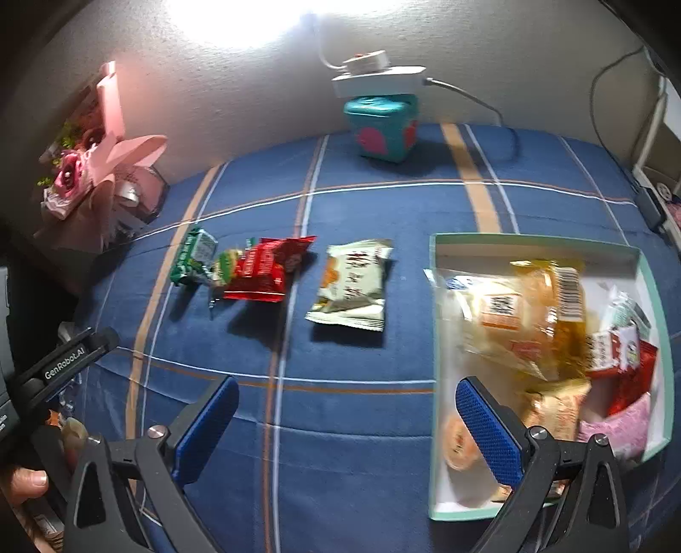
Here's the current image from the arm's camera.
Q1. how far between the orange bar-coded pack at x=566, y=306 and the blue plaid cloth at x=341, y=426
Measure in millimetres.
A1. roughly 204 mm

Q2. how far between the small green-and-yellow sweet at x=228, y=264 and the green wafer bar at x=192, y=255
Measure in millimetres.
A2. roughly 52 mm

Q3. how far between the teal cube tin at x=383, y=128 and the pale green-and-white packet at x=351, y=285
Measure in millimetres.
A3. roughly 203 mm

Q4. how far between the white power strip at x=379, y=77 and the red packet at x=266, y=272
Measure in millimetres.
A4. roughly 265 mm

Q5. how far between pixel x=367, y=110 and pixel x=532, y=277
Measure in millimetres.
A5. roughly 255 mm

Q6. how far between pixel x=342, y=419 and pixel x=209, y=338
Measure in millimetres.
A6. roughly 169 mm

